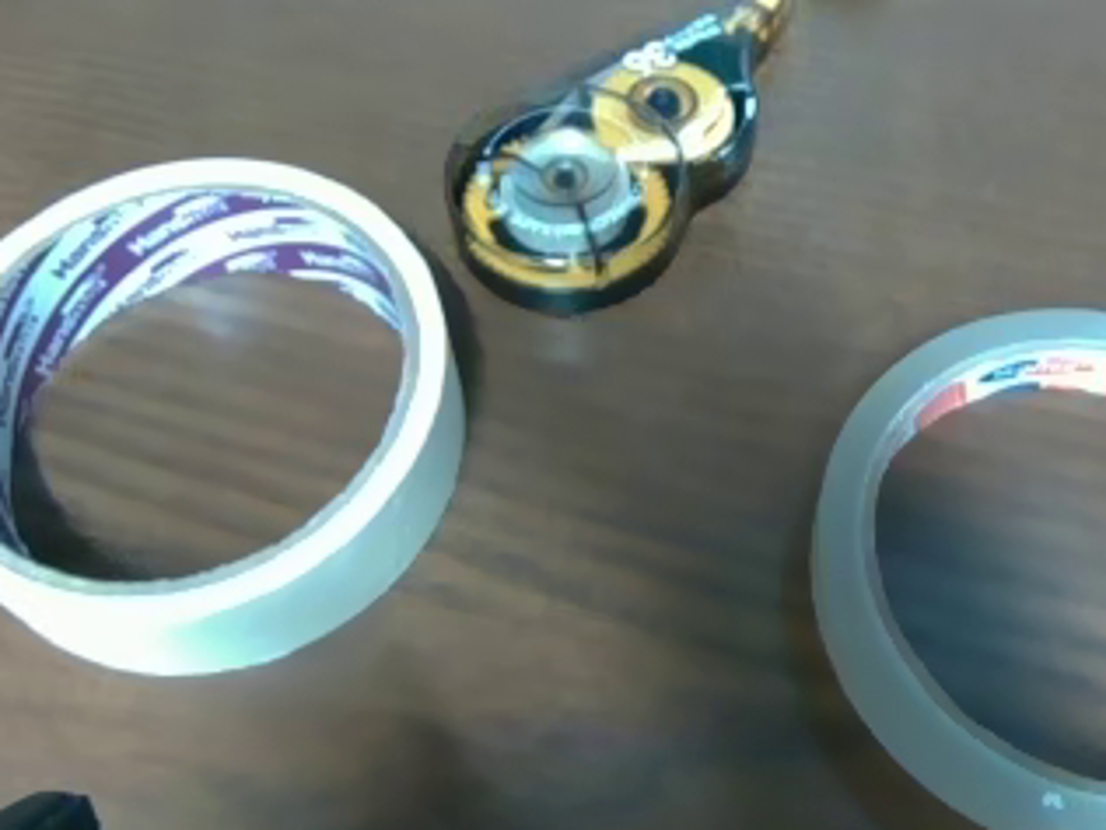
Suppose the black-and-gold correction-tape dispenser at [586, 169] slid a tiny bit left within the picture. Would its on-screen distance from the white tape roll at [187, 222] grow?
No.
An arrow drawn on the photo from the black-and-gold correction-tape dispenser to the white tape roll points which way horizontally, right or left?
Left.
